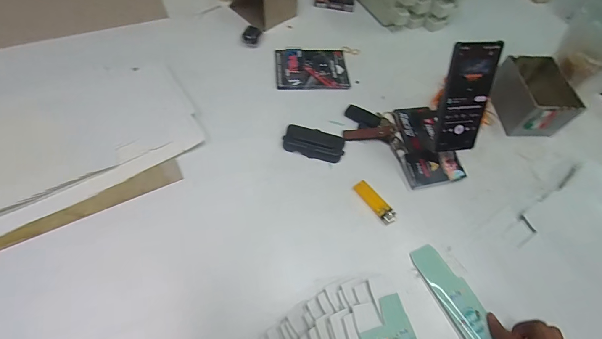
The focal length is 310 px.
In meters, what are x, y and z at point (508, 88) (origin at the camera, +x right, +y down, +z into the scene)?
(0.404, -0.156, 0.606)

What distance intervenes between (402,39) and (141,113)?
0.610 m

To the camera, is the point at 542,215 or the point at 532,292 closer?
the point at 532,292

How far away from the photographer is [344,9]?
793mm

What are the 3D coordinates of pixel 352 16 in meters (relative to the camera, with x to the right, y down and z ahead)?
(0.131, -0.386, 0.789)

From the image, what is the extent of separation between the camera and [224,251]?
467 mm

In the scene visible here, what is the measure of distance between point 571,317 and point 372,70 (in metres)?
0.540

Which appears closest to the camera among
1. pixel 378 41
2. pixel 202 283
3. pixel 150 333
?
pixel 150 333

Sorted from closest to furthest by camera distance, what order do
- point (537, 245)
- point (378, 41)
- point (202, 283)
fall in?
point (202, 283) < point (537, 245) < point (378, 41)

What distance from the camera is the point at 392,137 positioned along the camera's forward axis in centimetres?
58.9

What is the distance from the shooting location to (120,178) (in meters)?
0.501

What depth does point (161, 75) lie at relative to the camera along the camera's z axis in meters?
0.604

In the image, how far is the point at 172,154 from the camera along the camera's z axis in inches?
20.69

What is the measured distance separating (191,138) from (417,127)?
1.390 feet

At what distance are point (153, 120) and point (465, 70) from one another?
50.5 centimetres

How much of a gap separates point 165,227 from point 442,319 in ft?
1.364

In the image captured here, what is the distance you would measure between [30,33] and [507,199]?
40.07 inches

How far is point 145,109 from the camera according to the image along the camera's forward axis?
553 millimetres

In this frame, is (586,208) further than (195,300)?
Yes

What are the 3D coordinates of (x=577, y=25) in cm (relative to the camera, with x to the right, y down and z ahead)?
(51.2, -26.7, 57.8)

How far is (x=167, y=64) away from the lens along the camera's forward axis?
0.625m

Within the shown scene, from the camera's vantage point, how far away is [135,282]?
1.384 ft
